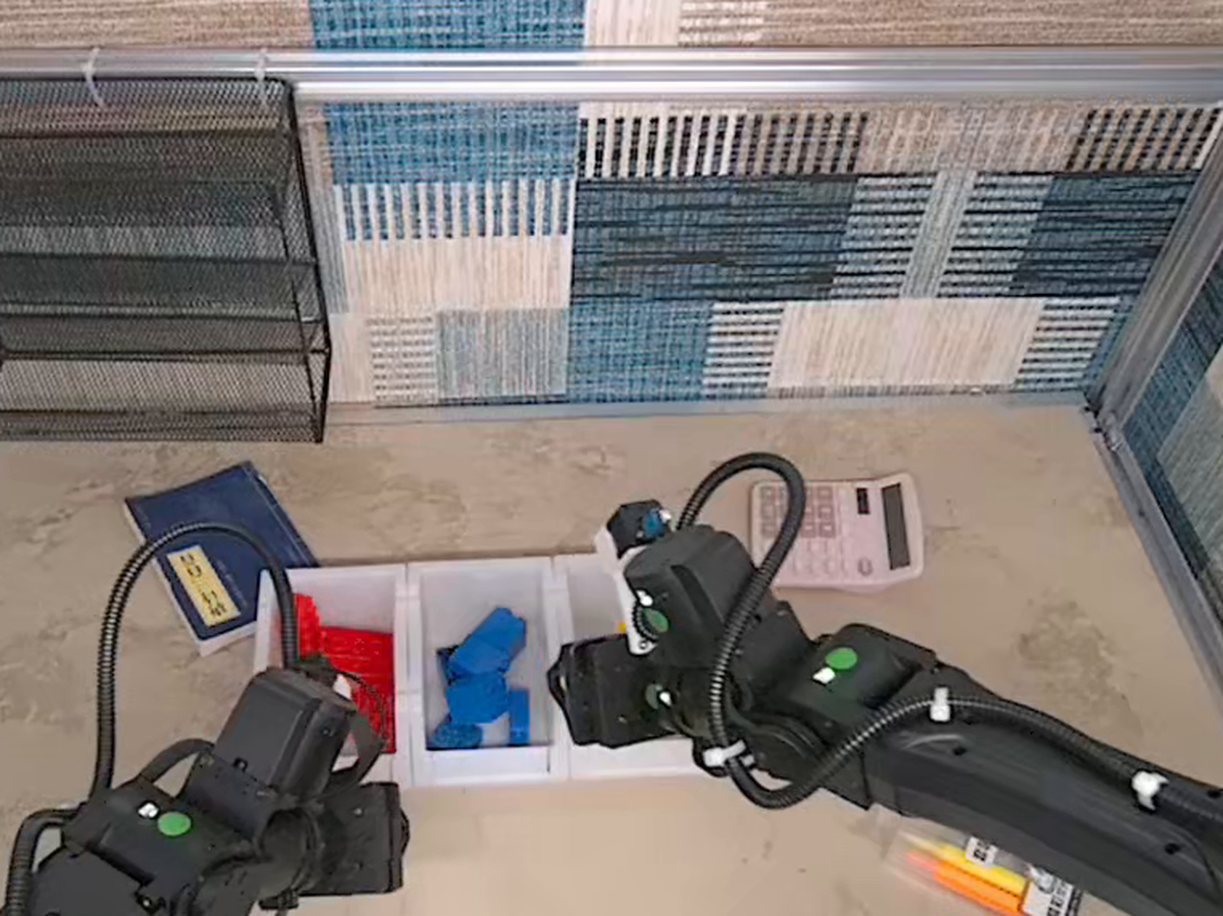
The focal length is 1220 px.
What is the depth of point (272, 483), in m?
1.172
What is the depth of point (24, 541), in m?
1.133
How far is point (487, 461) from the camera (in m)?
1.198
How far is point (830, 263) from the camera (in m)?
1.151
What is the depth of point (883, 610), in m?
1.053
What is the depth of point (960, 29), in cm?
96.2
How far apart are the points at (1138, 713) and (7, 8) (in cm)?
106.0
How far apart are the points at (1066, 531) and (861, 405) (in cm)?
23.4
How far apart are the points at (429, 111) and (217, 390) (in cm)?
38.3
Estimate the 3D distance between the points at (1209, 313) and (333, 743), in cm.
92.7
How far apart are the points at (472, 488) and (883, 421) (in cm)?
42.1
